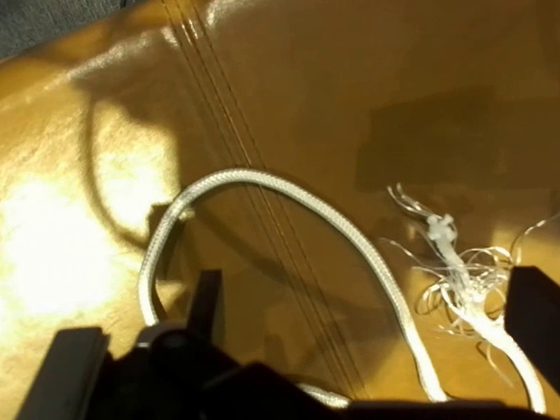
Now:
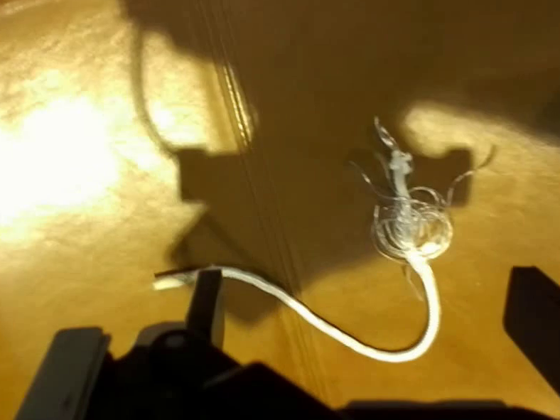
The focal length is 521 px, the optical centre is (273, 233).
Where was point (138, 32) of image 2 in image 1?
[129, 122]
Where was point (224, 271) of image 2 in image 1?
hidden
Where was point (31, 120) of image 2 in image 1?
[14, 246]
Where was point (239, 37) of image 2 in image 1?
[248, 109]
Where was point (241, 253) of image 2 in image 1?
[290, 360]
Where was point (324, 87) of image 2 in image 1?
[357, 149]
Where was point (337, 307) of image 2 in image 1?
hidden
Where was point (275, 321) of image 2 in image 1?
out of view
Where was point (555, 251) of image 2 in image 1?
out of view
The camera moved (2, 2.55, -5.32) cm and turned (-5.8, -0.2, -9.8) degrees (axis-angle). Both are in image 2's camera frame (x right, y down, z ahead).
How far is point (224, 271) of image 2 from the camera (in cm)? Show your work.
Match in image 1: hidden, so can't triangulate
Estimated depth ≈ 31.9 cm
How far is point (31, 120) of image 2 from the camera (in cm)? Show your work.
Match in image 1: (14, 246)
Lens distortion: small
With the camera's turn undone = (14, 246) rotated by (5.8, 0.2, 9.8) degrees = (21, 149)
Disparity in y = 149 - 120 = 29 px
Pixels from centre = 149 - 233 = -84 px
Depth = (focal length · move down - pixels from centre · move ahead) / disparity = (521 · 2.55 - (-84) · (-5.32)) / 29 = (1328.55 - 446.88) / 29 = 881.67 / 29 = 30.4 cm
